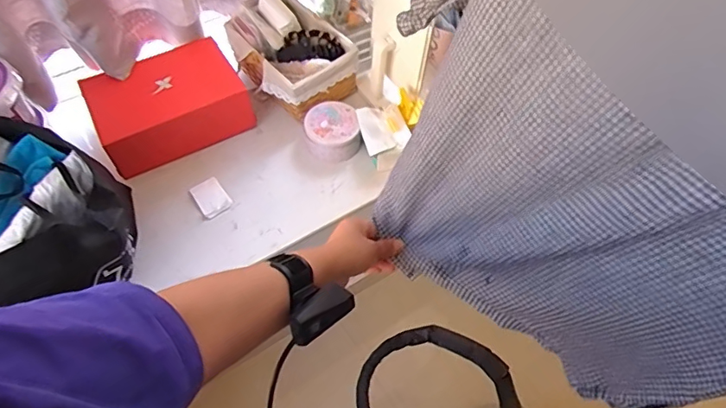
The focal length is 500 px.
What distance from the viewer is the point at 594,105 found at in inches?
14.82

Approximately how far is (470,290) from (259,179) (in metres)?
0.693

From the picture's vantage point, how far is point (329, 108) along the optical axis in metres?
1.183

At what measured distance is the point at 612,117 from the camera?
0.371 meters

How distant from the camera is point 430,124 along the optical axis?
1.733 feet

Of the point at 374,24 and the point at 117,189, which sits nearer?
the point at 117,189

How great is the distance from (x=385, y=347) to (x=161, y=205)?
0.602 metres

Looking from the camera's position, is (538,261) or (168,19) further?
(168,19)

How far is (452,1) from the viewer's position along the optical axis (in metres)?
0.532

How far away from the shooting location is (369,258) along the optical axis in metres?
0.607

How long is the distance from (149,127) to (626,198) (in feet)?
3.162

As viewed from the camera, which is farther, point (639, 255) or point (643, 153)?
point (639, 255)

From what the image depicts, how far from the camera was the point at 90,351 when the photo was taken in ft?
1.053

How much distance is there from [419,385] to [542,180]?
151.6 cm

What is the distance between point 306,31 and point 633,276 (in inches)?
36.51

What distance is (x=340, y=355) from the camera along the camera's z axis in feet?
6.229

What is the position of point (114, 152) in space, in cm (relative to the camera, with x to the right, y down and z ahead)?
(-53.2, -11.0, 108.0)

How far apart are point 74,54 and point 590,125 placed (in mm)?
1169

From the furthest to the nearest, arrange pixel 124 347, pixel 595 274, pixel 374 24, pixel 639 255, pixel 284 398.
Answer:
pixel 284 398 → pixel 374 24 → pixel 595 274 → pixel 639 255 → pixel 124 347

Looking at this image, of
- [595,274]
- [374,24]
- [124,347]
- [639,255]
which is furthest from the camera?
[374,24]

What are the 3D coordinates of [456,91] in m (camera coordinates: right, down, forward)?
(0.090, -0.108, 0.483)

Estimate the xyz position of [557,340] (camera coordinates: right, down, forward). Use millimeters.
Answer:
(217, 152, 564)

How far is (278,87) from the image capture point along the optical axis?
1172 mm
